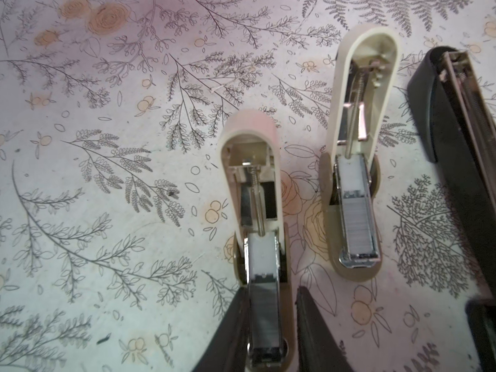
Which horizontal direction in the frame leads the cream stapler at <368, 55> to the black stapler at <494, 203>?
right
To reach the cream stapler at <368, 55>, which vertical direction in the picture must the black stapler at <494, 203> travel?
up
